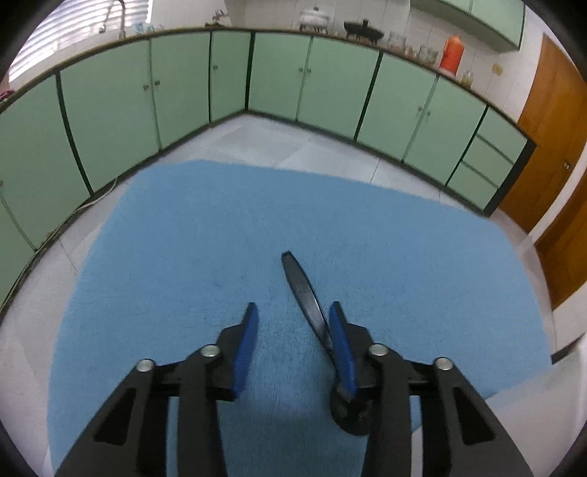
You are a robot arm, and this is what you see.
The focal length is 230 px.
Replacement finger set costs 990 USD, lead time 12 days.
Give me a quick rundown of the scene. A gripper with black knobbly fingers is over a blue surface with a dark, spoon-like utensil lying on it. Behind that is a tiled floor and a run of pale green cabinets with dark edges, with assorted items on the counter above. There's a brown wooden door or panel at the right.
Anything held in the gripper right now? Nothing looks gripped; the fingers are open, though one overlaps the dark utensil in view, so I can't rule out contact.
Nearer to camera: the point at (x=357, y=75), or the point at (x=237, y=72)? The point at (x=357, y=75)
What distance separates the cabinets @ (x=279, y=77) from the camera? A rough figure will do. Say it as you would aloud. One hundred twenty-nine centimetres
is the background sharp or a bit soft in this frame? A bit soft
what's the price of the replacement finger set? 990 USD
